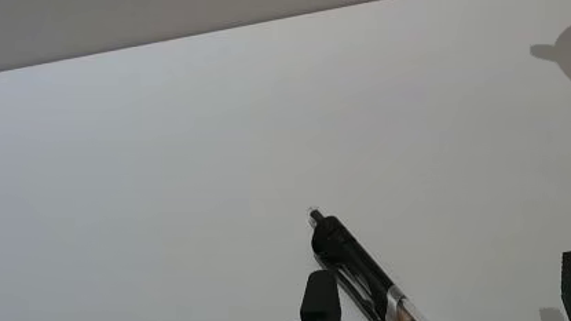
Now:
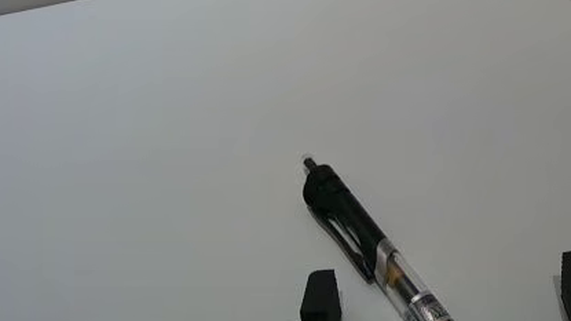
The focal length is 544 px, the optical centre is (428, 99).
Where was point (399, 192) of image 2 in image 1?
[402, 241]
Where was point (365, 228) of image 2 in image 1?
[373, 275]
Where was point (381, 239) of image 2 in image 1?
[390, 285]
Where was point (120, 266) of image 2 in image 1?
[131, 318]
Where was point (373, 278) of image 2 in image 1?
out of view
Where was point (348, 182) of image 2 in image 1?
[353, 233]
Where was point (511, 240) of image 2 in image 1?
[509, 285]
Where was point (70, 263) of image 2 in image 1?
[80, 317]
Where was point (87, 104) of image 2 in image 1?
[91, 158]
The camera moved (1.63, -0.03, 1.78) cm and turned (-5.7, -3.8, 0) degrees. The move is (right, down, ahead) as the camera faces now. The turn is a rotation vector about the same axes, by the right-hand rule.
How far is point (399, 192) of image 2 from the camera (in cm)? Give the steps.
In image 1: (402, 241)
Lens distortion: small
Without the rotation = (402, 241) rotated by (5.7, 3.8, 0) degrees = (438, 184)
Parallax in x = 438 − 399 = 39 px
Pixels from centre = 438 − 428 = 10 px
Depth = (focal length × move right − pixels from centre × move ahead) ÷ parallax = (544 × 1.63 − 10 × 1.78) ÷ 39 = (886.72 − 17.8) ÷ 39 = 868.92 ÷ 39 = 22.3 cm
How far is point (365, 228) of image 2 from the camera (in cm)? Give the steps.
In image 1: (373, 275)
Lens distortion: small
Without the rotation = (373, 275) rotated by (5.7, 3.8, 0) degrees = (410, 216)
Parallax in x = 410 − 365 = 45 px
Pixels from centre = 410 − 428 = -18 px
Depth = (focal length × move right − pixels from centre × move ahead) ÷ parallax = (544 × 1.63 − (-18) × 1.78) ÷ 45 = (886.72 − (-32.04)) ÷ 45 = 918.76 ÷ 45 = 20.4 cm
